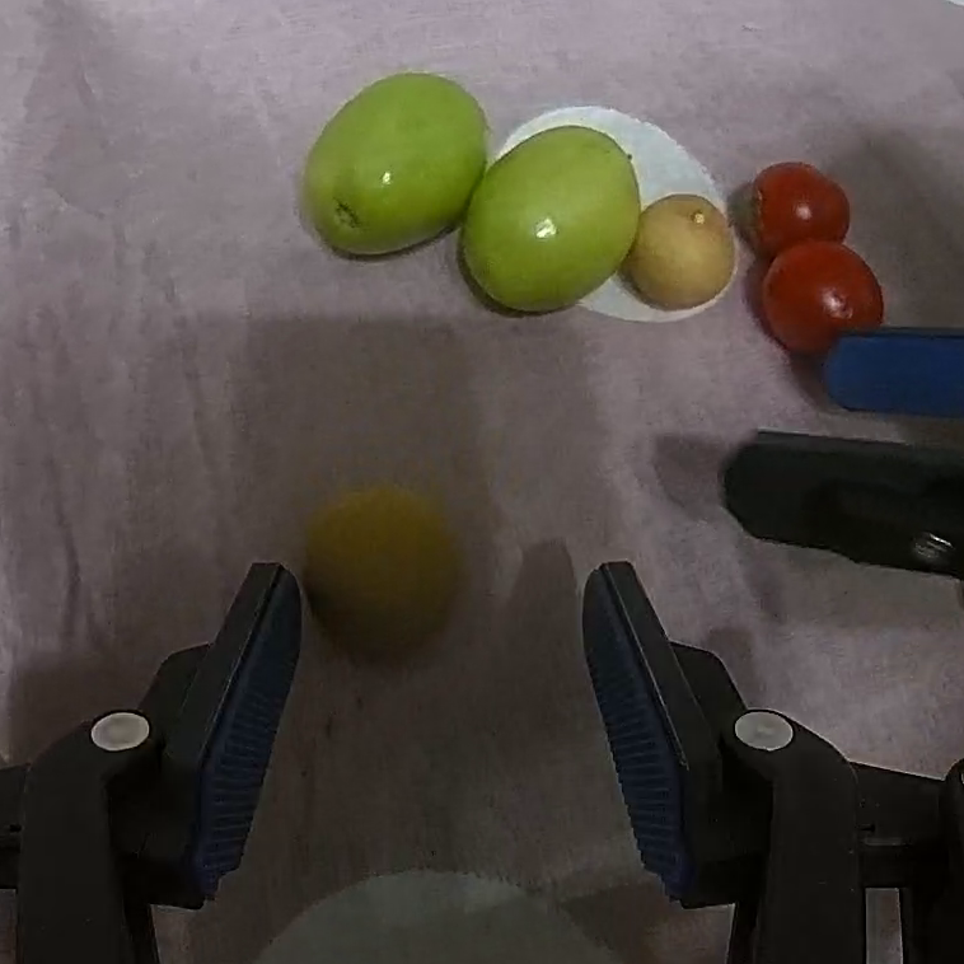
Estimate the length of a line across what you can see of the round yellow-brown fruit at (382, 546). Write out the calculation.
True size ≈ 3.0 cm
Endpoints: (382, 486), (382, 659)
Apparent size = 659 − 486 = 173 px
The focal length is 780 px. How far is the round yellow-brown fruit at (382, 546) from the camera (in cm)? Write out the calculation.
Distance = focal length × true size / apparent size = 780 × 3.0 / 173 = 13.5 cm
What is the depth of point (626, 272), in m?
0.18
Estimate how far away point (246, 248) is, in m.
0.17
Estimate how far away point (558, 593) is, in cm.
14.2
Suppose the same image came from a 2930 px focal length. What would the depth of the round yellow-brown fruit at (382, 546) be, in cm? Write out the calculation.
Distance = focal length × true size / apparent size = 2930 × 3.0 / 173 = 50.8 cm
